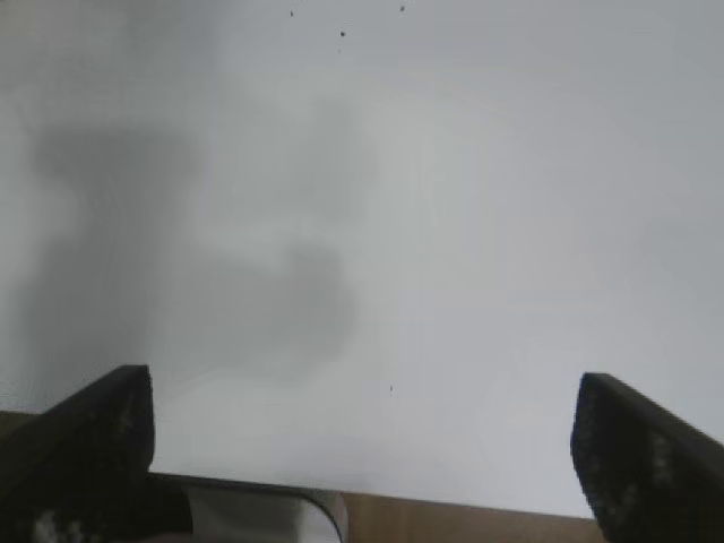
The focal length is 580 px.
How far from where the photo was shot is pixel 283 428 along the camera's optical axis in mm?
299

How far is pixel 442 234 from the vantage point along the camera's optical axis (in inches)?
12.98

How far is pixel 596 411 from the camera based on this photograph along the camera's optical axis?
0.369 feet

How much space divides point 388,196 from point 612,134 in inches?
5.53

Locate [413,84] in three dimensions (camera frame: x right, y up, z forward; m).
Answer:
(0.030, 0.109, 0.361)

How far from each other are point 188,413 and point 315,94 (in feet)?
0.655

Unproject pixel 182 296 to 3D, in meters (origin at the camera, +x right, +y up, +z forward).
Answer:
(-0.100, -0.021, 0.317)

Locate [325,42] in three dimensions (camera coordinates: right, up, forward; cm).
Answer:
(-2.6, 13.8, 37.1)

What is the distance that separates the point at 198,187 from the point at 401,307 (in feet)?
0.450

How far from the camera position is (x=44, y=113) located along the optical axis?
35.4 cm

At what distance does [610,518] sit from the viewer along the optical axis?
4.25 inches

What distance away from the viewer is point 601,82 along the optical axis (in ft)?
1.187

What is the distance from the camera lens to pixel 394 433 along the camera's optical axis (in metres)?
0.298

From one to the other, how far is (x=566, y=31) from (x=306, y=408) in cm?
28.3

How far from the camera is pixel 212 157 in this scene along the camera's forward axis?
34.5 centimetres

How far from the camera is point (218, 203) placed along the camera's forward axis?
0.336 meters

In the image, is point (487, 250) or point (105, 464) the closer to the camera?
point (105, 464)

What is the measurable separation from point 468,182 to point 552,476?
165 millimetres

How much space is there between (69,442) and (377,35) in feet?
1.098

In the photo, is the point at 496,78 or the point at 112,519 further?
the point at 496,78

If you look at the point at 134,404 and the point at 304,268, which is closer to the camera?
the point at 134,404
